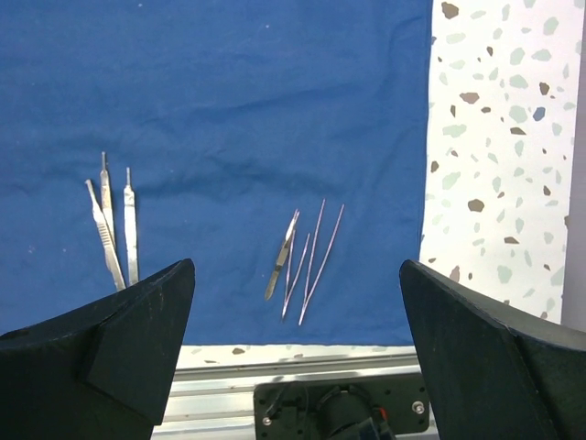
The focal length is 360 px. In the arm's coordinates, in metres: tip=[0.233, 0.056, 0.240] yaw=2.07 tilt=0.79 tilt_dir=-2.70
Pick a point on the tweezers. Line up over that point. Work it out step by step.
Tweezers: at (284, 252)
Spot straight below the gripper: (286, 224)
Error right in the image ≈ -0.001 m
Error up in the image ≈ -0.029 m
Image right, in the arm's axes = (cos(yaw), sin(yaw)) = (cos(2.07), sin(2.07)) = (-0.479, 0.878)
Image up, in the arm's axes = (-sin(yaw), cos(yaw)) = (-0.878, -0.479)
Move = error right · image right + error up · image up = -0.001 · (-0.479, 0.878) + (-0.029) · (-0.878, -0.479) = (0.026, 0.013) m
Target = tip + move = (0.233, 0.056) + (0.026, 0.013) = (0.259, 0.069) m
Length of the move = √(0.026² + 0.013²) = 0.029 m
Already lined up (within 0.02 m)? 0.029 ≥ 0.02, so no
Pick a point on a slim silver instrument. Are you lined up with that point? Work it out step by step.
Slim silver instrument: at (129, 194)
Spot straight below the gripper: (286, 224)
Error right in the image ≈ -0.154 m
Error up in the image ≈ 0.031 m
Image right, in the arm's axes = (cos(yaw), sin(yaw)) = (cos(2.07), sin(2.07)) = (-0.479, 0.878)
Image up, in the arm's axes = (-sin(yaw), cos(yaw)) = (-0.878, -0.479)
Move = error right · image right + error up · image up = -0.154 · (-0.479, 0.878) + 0.031 · (-0.878, -0.479) = (0.047, -0.150) m
Target = tip + move = (0.233, 0.056) + (0.047, -0.150) = (0.280, -0.094) m
Length of the move = √(0.047² + (-0.150)²) = 0.157 m
Lined up (within 0.02 m)? 0.157 ≥ 0.02, so no
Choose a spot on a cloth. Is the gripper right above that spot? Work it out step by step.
Cloth: at (247, 112)
Spot straight below the gripper: (286, 224)
Error right in the image ≈ -0.037 m
Error up in the image ≈ 0.110 m
Image right, in the arm's axes = (cos(yaw), sin(yaw)) = (cos(2.07), sin(2.07)) = (-0.479, 0.878)
Image up, in the arm's axes = (-sin(yaw), cos(yaw)) = (-0.878, -0.479)
Move = error right · image right + error up · image up = -0.037 · (-0.479, 0.878) + 0.110 · (-0.878, -0.479) = (-0.079, -0.085) m
Target = tip + move = (0.233, 0.056) + (-0.079, -0.085) = (0.154, -0.029) m
Length of the move = √((-0.079)² + (-0.085)²) = 0.116 m
Lined up (within 0.02 m)? 0.116 ≥ 0.02, so no
